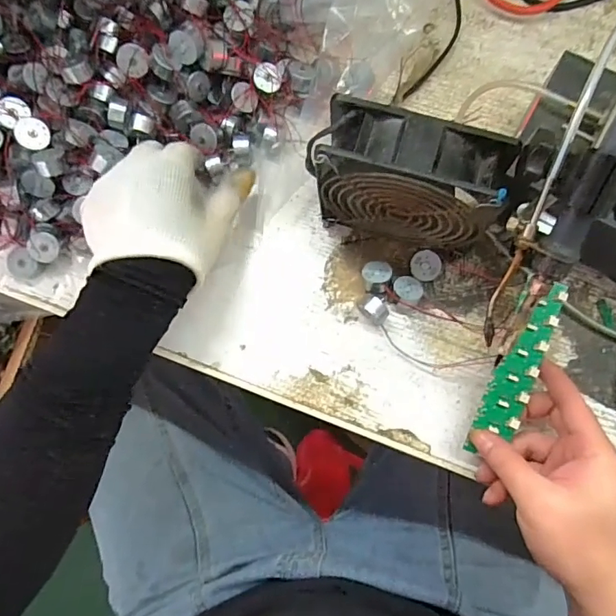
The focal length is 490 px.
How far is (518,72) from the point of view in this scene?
1.398ft

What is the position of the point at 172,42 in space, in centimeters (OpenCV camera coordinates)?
(-10.2, -20.0, 37.0)

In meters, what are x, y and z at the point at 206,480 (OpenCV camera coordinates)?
(-0.106, 0.180, 0.517)

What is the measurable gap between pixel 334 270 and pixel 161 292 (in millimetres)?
139

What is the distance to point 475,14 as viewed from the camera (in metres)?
0.434

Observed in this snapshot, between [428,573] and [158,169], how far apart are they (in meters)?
0.430

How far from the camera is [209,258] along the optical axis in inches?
13.79

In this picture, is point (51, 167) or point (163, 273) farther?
point (51, 167)

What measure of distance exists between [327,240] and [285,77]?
141mm

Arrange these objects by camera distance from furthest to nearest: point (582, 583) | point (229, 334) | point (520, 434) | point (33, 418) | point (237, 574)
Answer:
point (237, 574) > point (229, 334) > point (520, 434) > point (33, 418) > point (582, 583)

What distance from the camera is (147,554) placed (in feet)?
1.576

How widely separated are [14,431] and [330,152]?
0.260 meters

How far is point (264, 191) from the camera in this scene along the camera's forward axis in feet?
1.362

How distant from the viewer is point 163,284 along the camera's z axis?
0.331m

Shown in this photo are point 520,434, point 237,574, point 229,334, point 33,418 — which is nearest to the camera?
point 33,418

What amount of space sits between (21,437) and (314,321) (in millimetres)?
211

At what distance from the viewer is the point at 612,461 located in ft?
0.958

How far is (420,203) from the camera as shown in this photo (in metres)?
0.315

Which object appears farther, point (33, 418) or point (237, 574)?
point (237, 574)

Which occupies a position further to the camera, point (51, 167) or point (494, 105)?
point (494, 105)

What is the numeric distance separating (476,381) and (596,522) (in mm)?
122

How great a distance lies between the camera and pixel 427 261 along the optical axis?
380 mm

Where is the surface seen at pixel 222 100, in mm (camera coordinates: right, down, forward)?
(-71, -174, 411)
